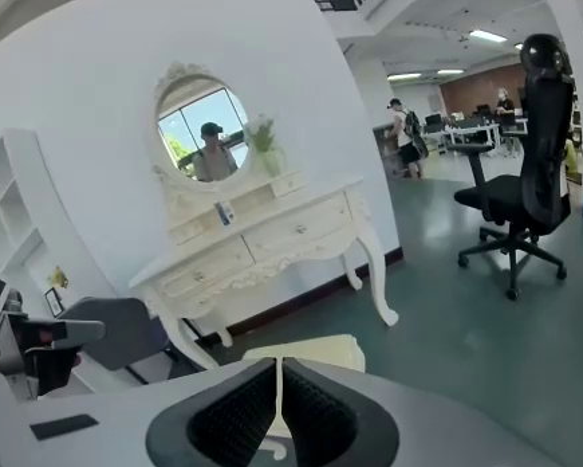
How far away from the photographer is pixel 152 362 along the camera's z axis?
3.264 ft

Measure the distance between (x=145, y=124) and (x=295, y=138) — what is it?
30.00 inches

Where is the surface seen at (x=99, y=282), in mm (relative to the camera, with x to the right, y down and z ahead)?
(-1129, 256, 889)

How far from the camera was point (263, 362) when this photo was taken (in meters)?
0.091

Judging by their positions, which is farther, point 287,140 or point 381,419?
point 287,140

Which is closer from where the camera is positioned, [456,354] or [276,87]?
[456,354]

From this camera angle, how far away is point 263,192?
100.6cm

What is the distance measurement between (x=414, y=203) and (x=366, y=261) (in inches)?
54.99

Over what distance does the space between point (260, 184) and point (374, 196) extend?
0.710 m

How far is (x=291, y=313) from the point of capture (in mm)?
1280

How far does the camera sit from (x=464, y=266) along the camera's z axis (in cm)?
103.2

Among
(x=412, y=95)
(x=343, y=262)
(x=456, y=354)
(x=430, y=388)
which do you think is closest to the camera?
(x=430, y=388)

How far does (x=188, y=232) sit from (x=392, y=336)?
3.611 feet

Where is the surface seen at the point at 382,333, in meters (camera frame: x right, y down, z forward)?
(0.463, 0.491, 0.888)

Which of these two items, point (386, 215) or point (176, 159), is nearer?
point (176, 159)

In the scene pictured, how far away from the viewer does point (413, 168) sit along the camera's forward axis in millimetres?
3496

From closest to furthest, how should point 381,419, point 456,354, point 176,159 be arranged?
point 381,419, point 456,354, point 176,159

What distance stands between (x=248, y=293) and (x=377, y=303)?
75.0 cm

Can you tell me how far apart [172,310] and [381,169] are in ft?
4.336

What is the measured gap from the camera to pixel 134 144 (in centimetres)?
83.6

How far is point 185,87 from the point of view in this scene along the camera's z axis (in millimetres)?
833

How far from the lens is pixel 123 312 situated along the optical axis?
0.621 meters

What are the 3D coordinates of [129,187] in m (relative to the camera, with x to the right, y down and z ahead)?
(-0.836, -0.262, 0.878)
